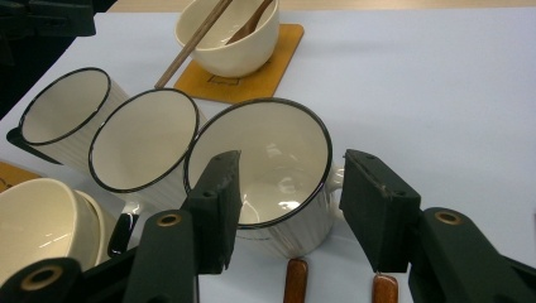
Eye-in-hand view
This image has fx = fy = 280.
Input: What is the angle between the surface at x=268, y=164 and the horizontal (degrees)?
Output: 84 deg
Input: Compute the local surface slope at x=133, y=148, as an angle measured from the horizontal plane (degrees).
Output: 88 deg
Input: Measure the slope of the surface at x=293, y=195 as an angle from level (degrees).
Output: 10 deg
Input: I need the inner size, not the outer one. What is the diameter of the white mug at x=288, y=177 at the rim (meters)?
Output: 0.083 metres
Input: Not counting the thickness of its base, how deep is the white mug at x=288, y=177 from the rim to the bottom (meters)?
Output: 0.091 metres
